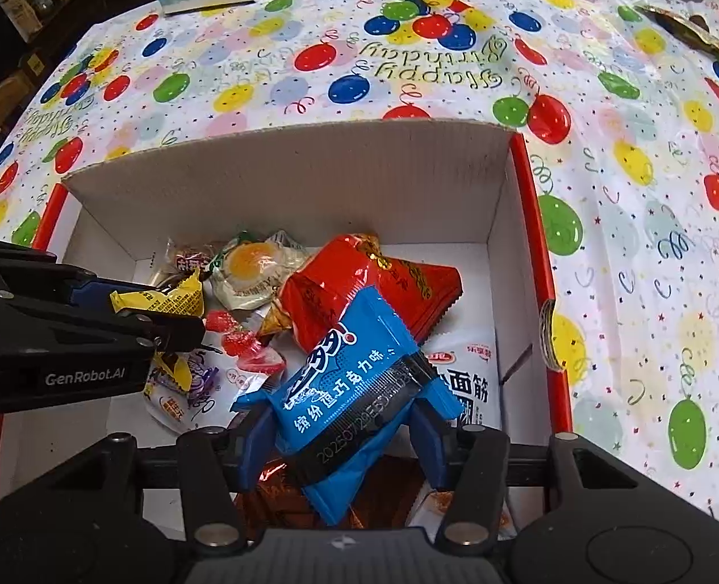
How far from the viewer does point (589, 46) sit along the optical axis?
373 millimetres

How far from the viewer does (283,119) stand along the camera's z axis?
0.353 metres

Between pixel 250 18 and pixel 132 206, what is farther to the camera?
pixel 250 18

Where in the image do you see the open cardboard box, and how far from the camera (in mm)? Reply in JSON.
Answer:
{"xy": [290, 174], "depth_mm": 231}

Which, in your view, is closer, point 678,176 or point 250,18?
point 678,176

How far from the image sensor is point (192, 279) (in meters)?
0.220

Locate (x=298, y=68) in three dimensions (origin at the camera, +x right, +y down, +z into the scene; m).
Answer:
(-0.060, -0.229, 0.388)

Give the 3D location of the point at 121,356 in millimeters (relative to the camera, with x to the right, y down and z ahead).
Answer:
(-77, 20, 121)

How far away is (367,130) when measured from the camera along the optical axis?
20.2 cm

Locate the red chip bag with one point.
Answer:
(375,282)

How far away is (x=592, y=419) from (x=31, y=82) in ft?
8.603

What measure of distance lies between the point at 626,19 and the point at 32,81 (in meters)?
2.533

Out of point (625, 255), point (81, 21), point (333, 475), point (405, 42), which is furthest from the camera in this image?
point (81, 21)

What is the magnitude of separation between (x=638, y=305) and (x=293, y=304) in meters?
0.231

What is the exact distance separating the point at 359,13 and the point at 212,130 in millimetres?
234

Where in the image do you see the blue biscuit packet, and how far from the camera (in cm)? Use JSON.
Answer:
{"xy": [347, 378], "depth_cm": 13.9}

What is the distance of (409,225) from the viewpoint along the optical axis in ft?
0.884

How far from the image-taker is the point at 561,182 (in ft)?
0.972

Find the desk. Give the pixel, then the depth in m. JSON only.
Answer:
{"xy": [631, 168], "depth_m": 0.296}

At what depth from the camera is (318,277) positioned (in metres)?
0.214

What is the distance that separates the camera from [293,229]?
276mm
